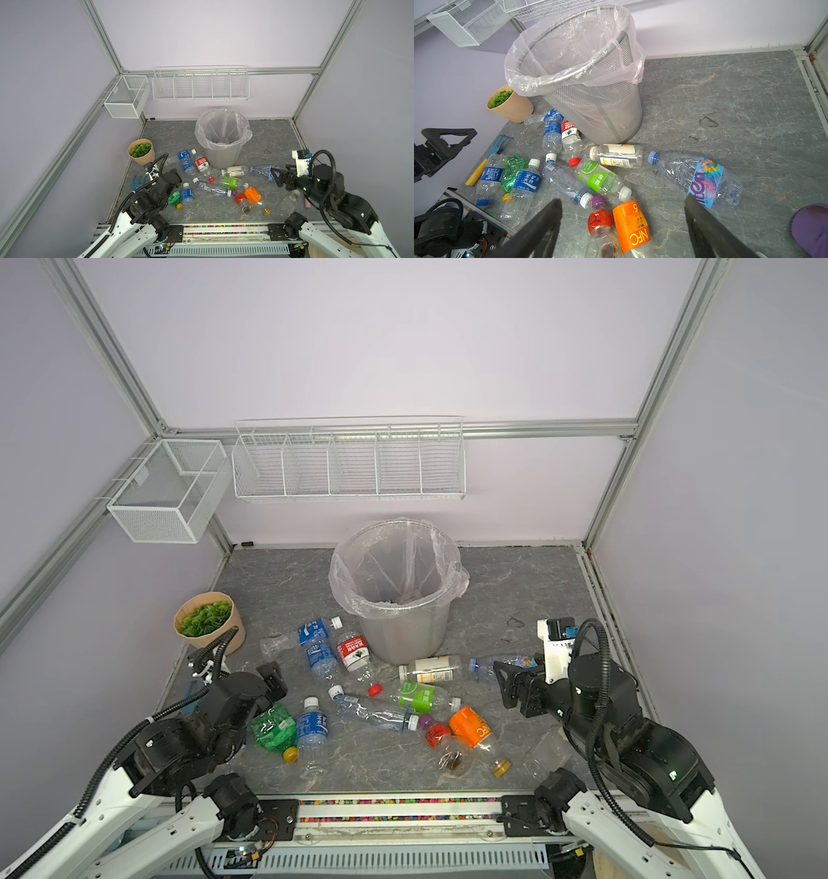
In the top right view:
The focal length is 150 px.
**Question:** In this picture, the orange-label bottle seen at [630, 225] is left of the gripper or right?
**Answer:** right

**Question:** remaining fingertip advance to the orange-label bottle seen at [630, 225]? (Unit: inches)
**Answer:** 4.6 inches

